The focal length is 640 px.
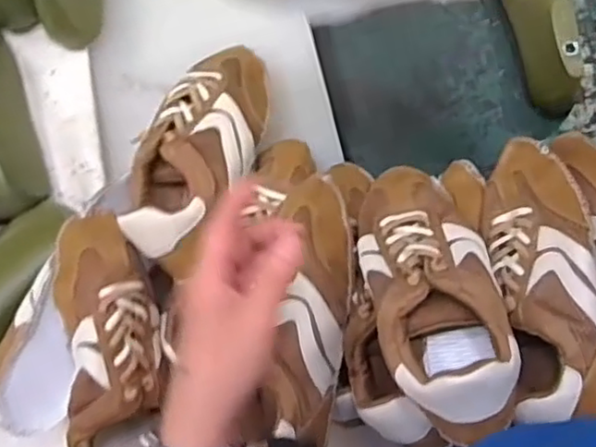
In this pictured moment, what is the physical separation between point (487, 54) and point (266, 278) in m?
0.457

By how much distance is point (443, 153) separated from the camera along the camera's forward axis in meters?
0.673

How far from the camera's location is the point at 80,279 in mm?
526

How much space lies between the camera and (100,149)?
65.8 centimetres

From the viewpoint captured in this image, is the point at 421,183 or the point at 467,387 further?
the point at 421,183

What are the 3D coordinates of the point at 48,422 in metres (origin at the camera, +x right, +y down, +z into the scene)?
(-0.189, 0.154, 0.534)

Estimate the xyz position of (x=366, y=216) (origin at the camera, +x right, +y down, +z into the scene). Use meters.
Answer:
(0.056, -0.006, 0.508)

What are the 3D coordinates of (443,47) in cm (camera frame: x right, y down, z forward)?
(16.2, -19.6, 68.9)

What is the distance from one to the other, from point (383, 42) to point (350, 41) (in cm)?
3.6

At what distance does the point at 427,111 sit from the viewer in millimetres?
683

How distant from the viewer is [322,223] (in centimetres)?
51.7

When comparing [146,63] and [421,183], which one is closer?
[421,183]

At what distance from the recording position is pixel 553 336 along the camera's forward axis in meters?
0.426

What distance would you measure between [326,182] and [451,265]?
146 mm

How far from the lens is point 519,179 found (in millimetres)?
491

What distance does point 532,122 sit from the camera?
25.99 inches

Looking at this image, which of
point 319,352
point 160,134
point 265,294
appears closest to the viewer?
point 265,294

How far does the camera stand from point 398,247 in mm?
472

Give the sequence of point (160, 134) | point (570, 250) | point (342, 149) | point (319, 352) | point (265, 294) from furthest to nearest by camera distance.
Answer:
point (342, 149) → point (160, 134) → point (319, 352) → point (570, 250) → point (265, 294)

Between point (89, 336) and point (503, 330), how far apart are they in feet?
1.015

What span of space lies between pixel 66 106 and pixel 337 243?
336mm

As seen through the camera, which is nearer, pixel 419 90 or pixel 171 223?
pixel 171 223

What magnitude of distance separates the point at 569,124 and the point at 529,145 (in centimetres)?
18.7
